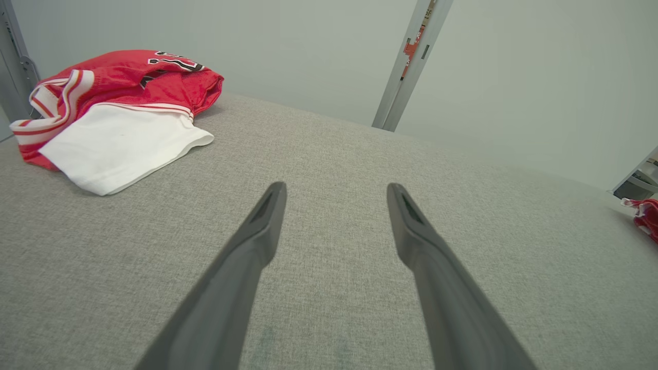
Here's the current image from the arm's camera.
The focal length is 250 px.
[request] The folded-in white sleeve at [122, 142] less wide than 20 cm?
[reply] Yes
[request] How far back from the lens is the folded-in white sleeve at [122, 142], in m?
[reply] The depth is 0.230 m.
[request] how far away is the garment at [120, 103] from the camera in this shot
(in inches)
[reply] Approximately 10.2 in.
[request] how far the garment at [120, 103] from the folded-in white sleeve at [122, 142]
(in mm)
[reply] Just about 60 mm.
